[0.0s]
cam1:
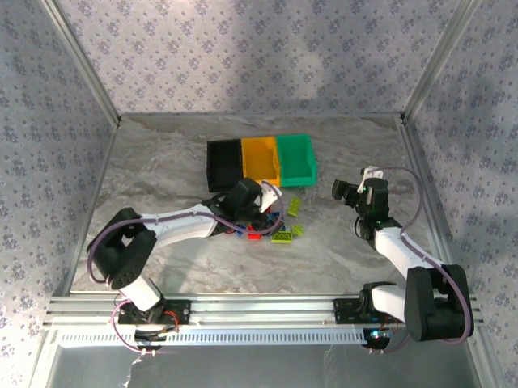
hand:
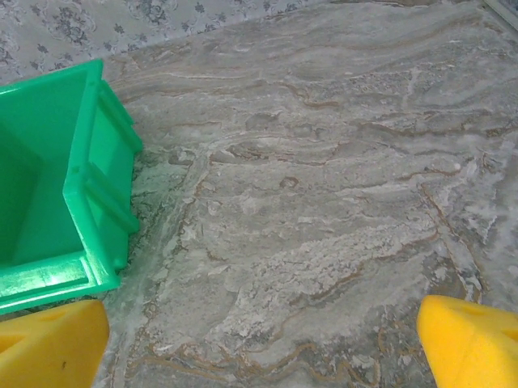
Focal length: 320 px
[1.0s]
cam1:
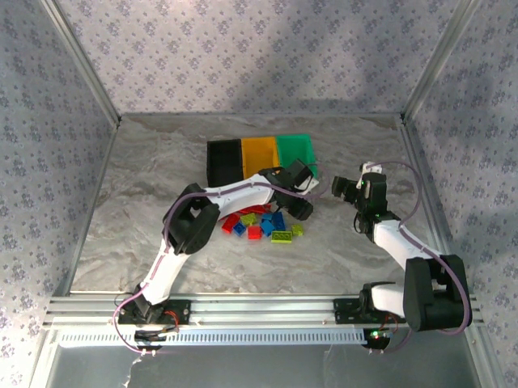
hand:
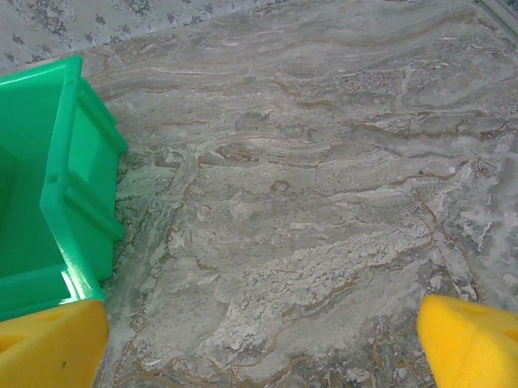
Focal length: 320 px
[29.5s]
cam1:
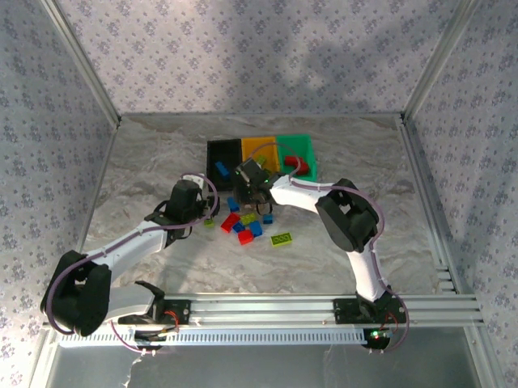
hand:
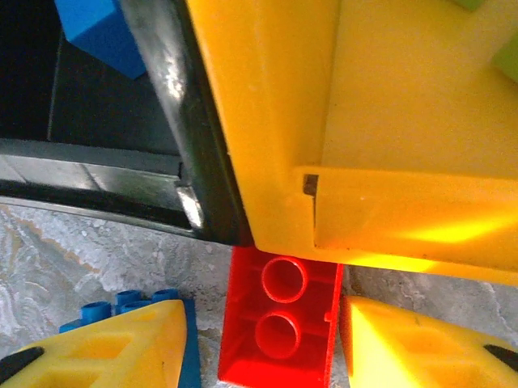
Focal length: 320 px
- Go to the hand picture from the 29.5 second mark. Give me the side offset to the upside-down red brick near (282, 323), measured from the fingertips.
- right 0.6 cm
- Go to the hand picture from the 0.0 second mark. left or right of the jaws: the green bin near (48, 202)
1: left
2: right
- 1: left
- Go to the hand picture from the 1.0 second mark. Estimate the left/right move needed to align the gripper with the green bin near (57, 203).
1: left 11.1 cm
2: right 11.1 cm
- 1: left 11.1 cm
